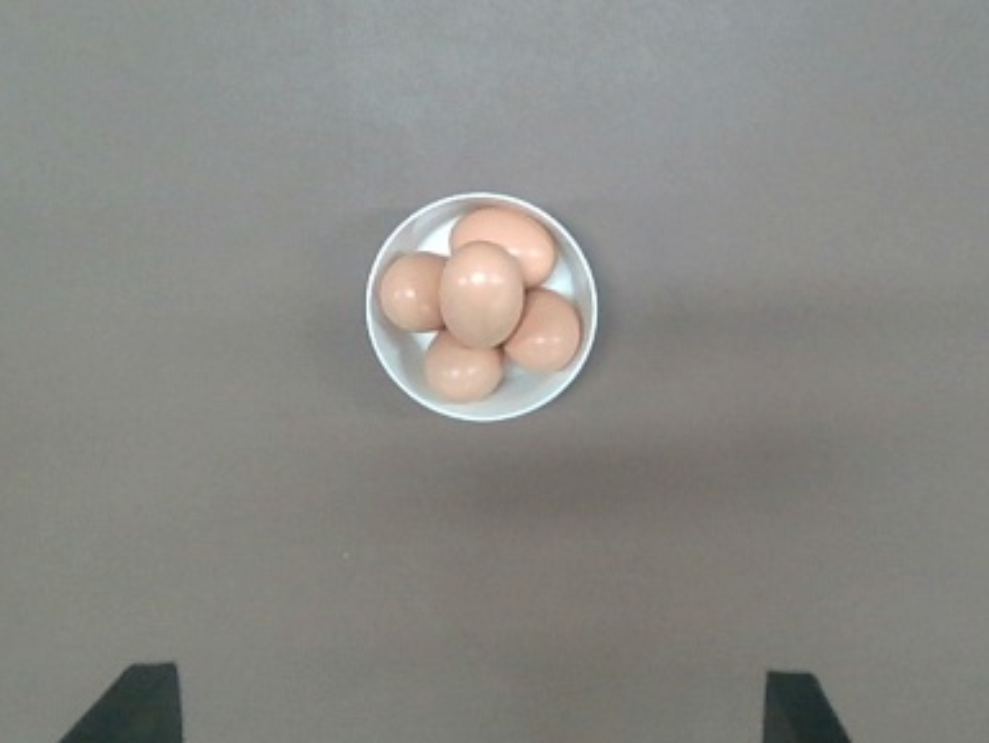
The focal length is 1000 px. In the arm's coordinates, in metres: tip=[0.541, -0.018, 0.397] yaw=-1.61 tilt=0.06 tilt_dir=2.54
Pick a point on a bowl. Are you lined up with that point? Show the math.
Bowl: at (526, 393)
Where the gripper would land: (541, 336)
Error right in the image: about -0.009 m
Error up in the image: about -0.032 m
Image right, in the arm's axes = (cos(yaw), sin(yaw)) = (cos(-1.61), sin(-1.61)) = (-0.039, -0.999)
Image up, in the arm's axes = (-sin(yaw), cos(yaw)) = (0.999, -0.039)
Move = error right * image right + error up * image up = -0.009 * (-0.039, -0.999) + (-0.032) * (0.999, -0.039) = (-0.032, 0.010) m
Goal = tip + move = (0.541, -0.018) + (-0.032, 0.010) = (0.509, -0.008) m
Length of the move = sqrt((-0.032)^2 + 0.010^2) = 0.034 m
Lined up (within 0.02 m)? 0.034 >= 0.02, so no
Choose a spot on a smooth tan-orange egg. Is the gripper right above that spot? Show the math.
Smooth tan-orange egg: at (544, 344)
Where the gripper would land: (541, 336)
Error right in the image: about 0.001 m
Error up in the image: about -0.004 m
Image right, in the arm's axes = (cos(yaw), sin(yaw)) = (cos(-1.61), sin(-1.61)) = (-0.039, -0.999)
Image up, in the arm's axes = (-sin(yaw), cos(yaw)) = (0.999, -0.039)
Move = error right * image right + error up * image up = 0.001 * (-0.039, -0.999) + (-0.004) * (0.999, -0.039) = (-0.004, -0.001) m
Goal = tip + move = (0.541, -0.018) + (-0.004, -0.001) = (0.537, -0.019) m
Length of the move = sqrt((-0.004)^2 + (-0.001)^2) = 0.004 m
Lined up (within 0.02 m)? 0.004 < 0.02, so yes
